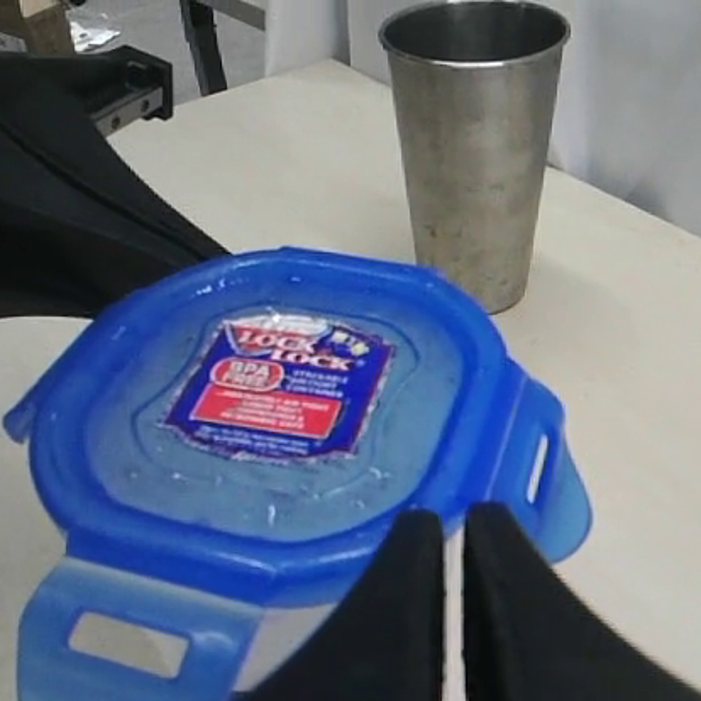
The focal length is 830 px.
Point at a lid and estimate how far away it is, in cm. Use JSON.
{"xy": [276, 408], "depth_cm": 15.2}
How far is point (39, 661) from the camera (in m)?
0.120
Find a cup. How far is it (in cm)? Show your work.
Location: (471, 143)
Edge pixels: (398, 138), (548, 164)
Size in the image = sqrt((548 - 398)**2 + (164 - 138)**2) = 152 px
Physical size ~ 7.8 cm
Depth = focal length * physical size / size in the image = 830 * 7.8 / 152 = 42.6 cm
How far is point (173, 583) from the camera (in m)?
0.129
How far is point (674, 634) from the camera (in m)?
0.319
